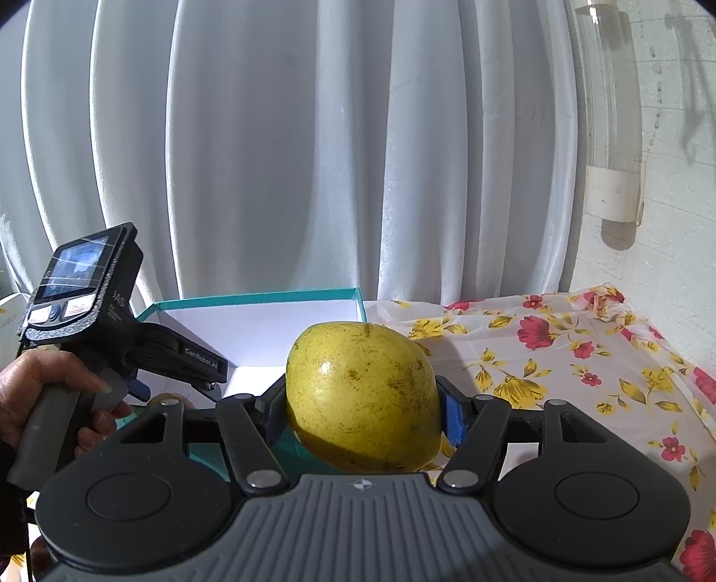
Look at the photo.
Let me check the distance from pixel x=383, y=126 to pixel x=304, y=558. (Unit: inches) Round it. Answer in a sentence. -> They're about 21 inches apart.
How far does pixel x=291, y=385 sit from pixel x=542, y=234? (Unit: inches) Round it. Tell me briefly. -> Somewhere around 25 inches.
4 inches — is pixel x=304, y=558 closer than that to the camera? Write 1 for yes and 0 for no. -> 1
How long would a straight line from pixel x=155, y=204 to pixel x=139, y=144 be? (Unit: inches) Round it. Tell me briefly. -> roughly 4 inches
